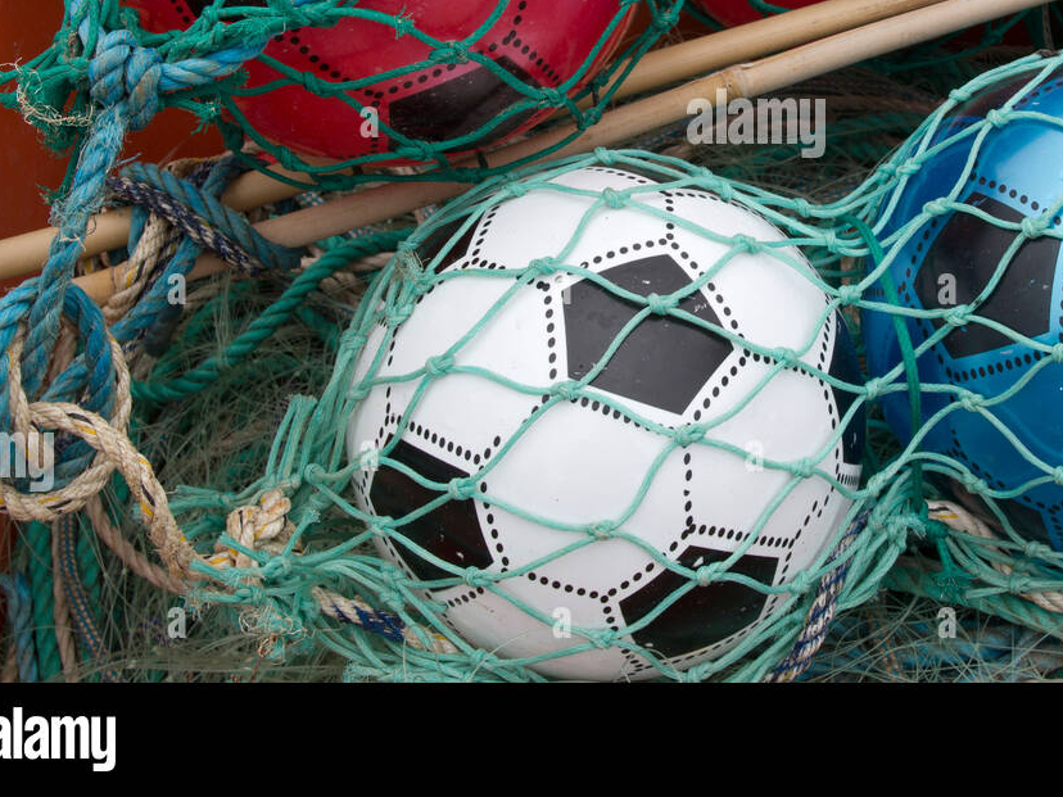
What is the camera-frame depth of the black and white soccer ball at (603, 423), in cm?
90.3
